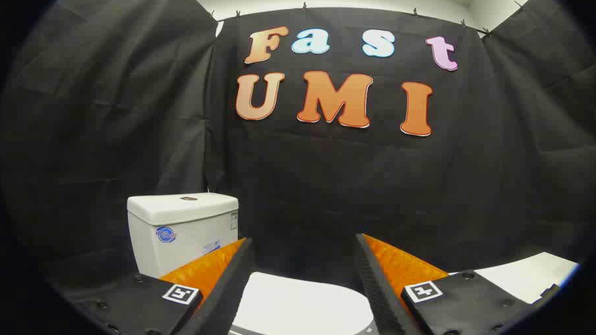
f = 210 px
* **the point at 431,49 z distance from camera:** 859 millimeters.
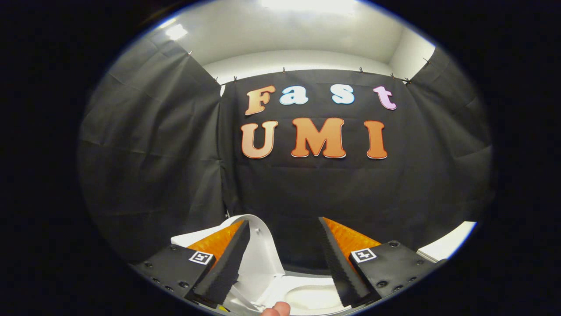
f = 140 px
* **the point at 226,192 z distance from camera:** 1070 millimeters.
